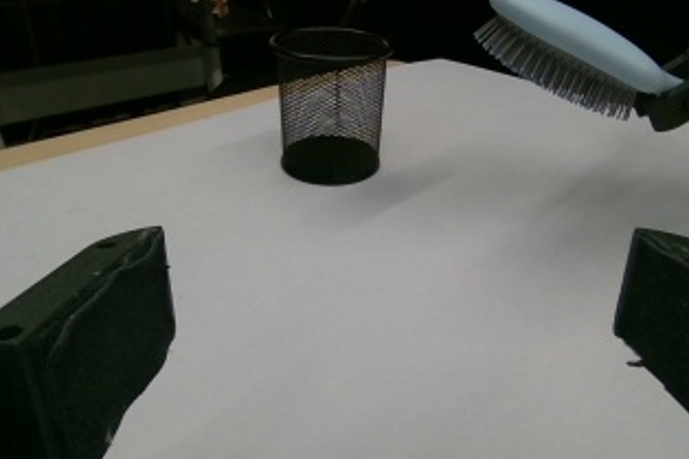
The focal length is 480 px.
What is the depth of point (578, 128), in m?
0.51
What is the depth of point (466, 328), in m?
0.25
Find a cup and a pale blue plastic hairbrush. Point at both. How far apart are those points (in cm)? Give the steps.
Cup: at (314, 126), depth ≈ 34.7 cm
Pale blue plastic hairbrush: at (549, 42), depth ≈ 28.3 cm
Difference in the image plane ≈ 15.1 cm
Depth difference = 34.7 - 28.3 = 6.4 cm
Total distance = sqrt(difference in the image plane^2 + depth difference^2) = sqrt(15.1^2 + 6.4^2) = 16.4 cm
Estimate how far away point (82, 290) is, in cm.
6.8
